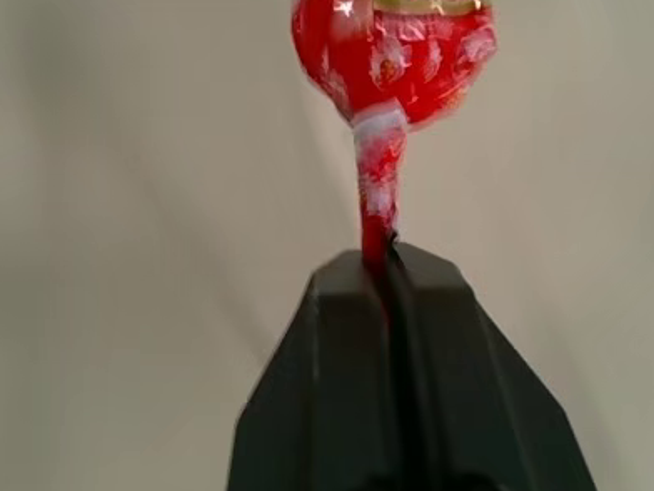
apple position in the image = Not found.
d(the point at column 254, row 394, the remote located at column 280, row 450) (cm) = Not in this picture.
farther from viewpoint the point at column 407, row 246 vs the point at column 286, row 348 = point at column 407, row 246
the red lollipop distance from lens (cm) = 9.4
